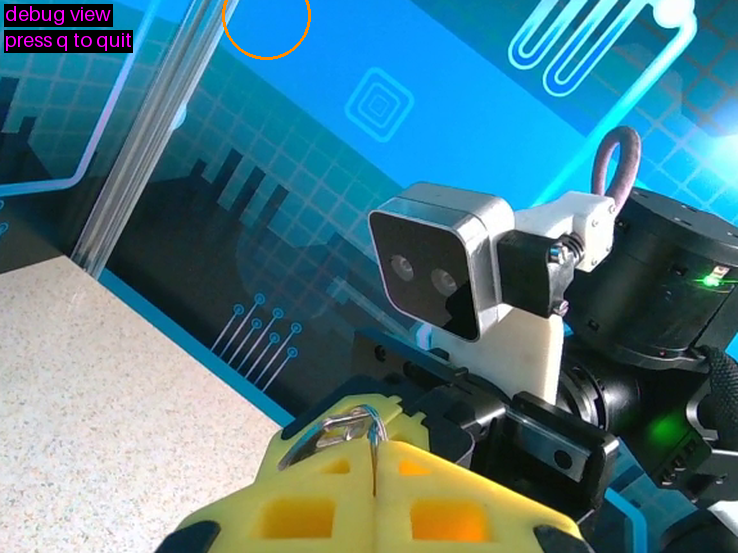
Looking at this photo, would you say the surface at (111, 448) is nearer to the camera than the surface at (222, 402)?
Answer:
yep
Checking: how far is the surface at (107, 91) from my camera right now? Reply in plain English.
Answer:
I'd estimate 63.0 centimetres.
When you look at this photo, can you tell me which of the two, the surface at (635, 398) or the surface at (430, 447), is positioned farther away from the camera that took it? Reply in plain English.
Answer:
That's the surface at (635, 398).
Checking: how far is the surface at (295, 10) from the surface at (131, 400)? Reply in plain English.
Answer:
Around 55.3 centimetres, point to point.
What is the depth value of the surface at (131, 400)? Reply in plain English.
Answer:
65.1 centimetres from the camera.
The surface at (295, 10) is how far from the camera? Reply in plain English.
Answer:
Close to 64.9 centimetres.
